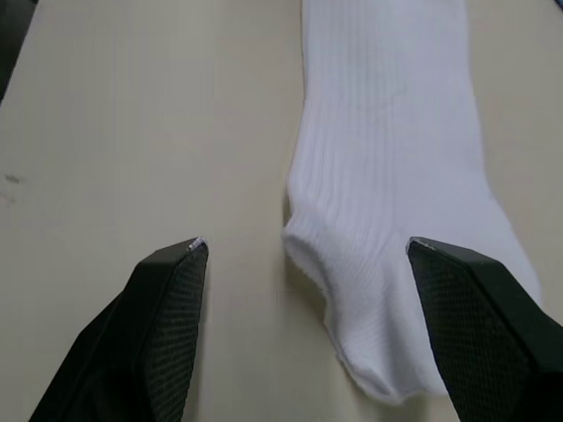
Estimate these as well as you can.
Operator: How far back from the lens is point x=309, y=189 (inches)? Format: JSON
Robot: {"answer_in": 4.9}
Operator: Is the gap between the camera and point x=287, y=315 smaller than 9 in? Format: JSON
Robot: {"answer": true}
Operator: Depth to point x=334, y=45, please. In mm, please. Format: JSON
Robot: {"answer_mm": 151}
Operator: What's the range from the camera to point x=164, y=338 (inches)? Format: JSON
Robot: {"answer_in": 2.7}
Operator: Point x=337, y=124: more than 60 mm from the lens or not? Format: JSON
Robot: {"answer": true}
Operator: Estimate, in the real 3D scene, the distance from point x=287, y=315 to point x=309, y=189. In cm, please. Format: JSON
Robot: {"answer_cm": 3.9}
